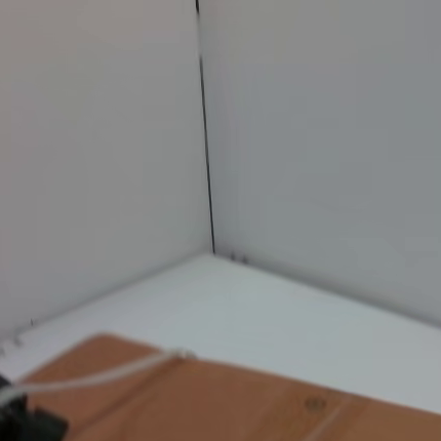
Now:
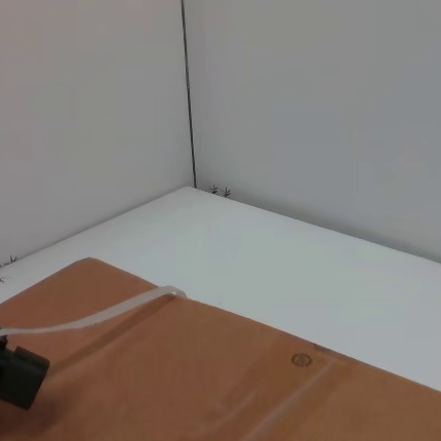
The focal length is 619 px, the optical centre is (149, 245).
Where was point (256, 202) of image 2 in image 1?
[274, 269]
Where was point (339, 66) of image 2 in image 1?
[352, 142]
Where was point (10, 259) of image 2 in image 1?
[31, 323]
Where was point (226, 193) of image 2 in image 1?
[244, 259]
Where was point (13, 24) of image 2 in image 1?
[41, 103]
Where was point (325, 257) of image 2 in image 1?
[342, 327]
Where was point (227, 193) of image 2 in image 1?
[245, 259]
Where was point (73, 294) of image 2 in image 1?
[91, 361]
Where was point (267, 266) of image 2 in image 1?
[284, 335]
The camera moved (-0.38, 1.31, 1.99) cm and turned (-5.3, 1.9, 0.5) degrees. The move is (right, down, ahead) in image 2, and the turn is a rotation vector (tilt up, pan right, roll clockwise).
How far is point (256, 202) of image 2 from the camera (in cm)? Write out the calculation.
In image 1: (274, 269)
Lens distortion: small
Without the rotation = (274, 269) rotated by (5.3, -1.9, -0.5) degrees = (253, 211)
Disparity in y = 211 - 202 = 9 px, too small to triangulate
Depth by eye ≈ 95.6 cm
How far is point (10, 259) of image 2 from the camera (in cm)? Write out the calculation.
In image 1: (31, 323)
Lens distortion: small
Without the rotation = (31, 323) rotated by (5.3, -1.9, -0.5) degrees = (11, 267)
Disparity in y = 267 - 259 = 8 px, too small to triangulate
Depth by eye ≈ 85.8 cm
